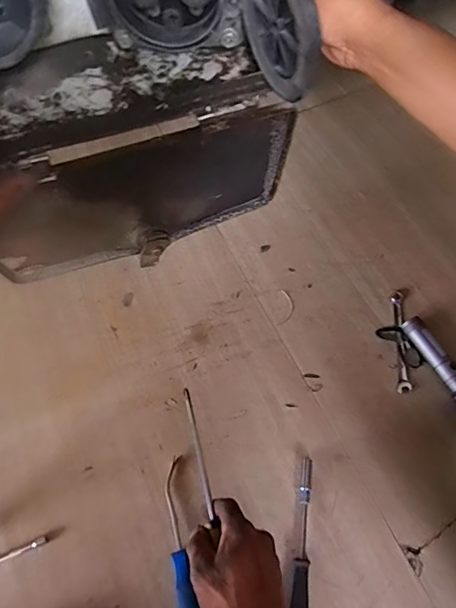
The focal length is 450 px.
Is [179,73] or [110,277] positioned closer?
[179,73]

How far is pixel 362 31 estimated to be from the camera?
14.09 inches

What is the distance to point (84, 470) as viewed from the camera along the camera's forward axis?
561 mm

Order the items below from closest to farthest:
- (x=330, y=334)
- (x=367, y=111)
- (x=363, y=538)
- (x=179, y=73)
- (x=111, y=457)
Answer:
(x=179, y=73) → (x=363, y=538) → (x=111, y=457) → (x=330, y=334) → (x=367, y=111)

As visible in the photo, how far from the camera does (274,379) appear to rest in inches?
23.61

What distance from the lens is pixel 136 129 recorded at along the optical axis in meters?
0.29

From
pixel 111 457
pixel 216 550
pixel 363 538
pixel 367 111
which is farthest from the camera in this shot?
pixel 367 111

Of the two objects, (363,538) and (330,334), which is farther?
(330,334)

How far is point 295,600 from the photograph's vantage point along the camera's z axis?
473 mm

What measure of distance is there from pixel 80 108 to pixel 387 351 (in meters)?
0.48

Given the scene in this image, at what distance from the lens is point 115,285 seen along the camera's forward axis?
26.95 inches

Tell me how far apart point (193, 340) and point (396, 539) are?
34.6 cm

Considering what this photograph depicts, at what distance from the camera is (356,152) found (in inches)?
31.25

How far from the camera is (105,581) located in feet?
1.66

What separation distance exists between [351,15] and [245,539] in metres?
0.44

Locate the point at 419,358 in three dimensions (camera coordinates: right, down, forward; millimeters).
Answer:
(252, 72, 589)

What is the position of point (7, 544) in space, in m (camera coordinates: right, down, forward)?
(-0.258, 0.281, 0.527)

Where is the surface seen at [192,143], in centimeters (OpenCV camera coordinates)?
(-2.4, -10.8, 30.4)

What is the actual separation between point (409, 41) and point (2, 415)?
620 mm

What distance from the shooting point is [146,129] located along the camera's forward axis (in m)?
0.29

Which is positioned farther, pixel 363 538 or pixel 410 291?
pixel 410 291

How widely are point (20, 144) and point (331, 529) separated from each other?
480mm

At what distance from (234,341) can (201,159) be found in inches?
13.84
